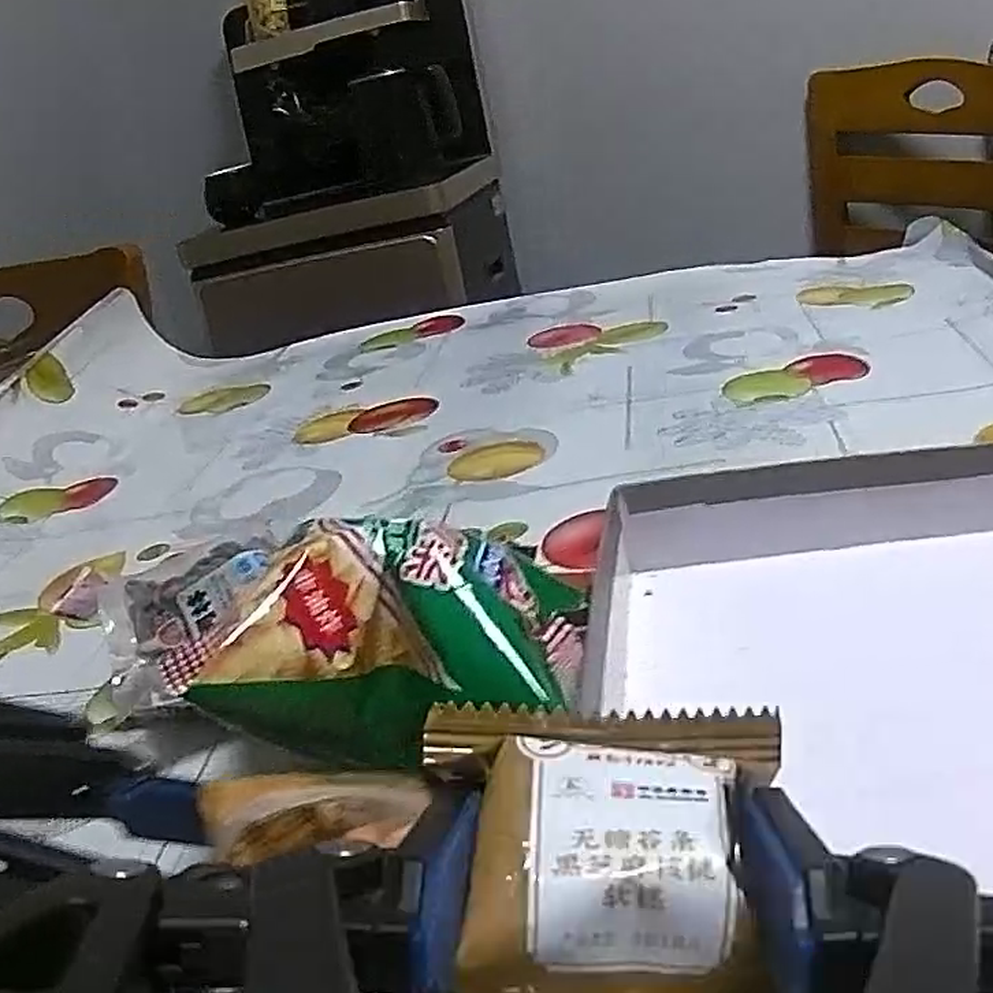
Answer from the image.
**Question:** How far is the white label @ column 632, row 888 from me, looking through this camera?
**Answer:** 0.126 m

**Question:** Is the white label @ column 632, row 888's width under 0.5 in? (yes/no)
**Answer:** no

